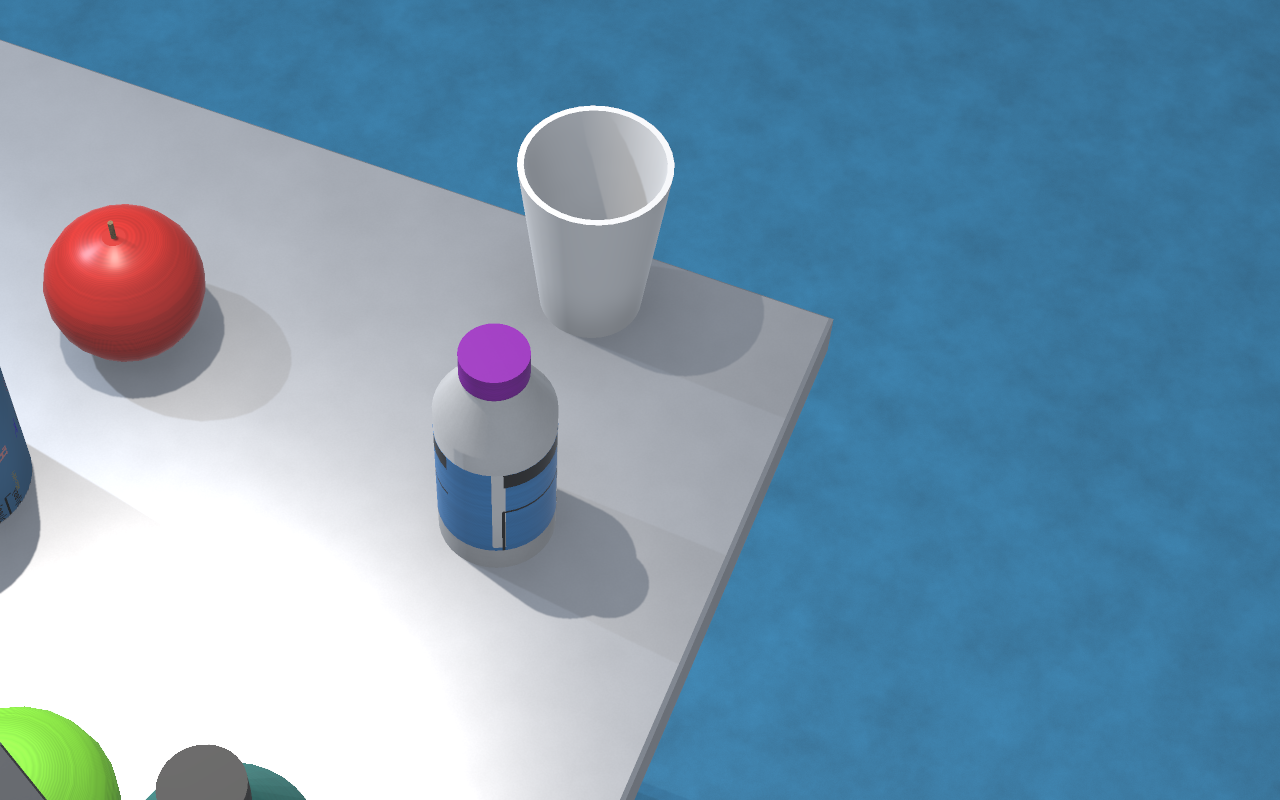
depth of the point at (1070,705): 194 cm
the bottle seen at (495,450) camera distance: 91 cm
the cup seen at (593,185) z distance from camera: 104 cm
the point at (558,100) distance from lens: 232 cm
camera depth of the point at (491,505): 94 cm
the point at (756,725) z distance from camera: 191 cm
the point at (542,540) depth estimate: 98 cm
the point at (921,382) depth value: 213 cm
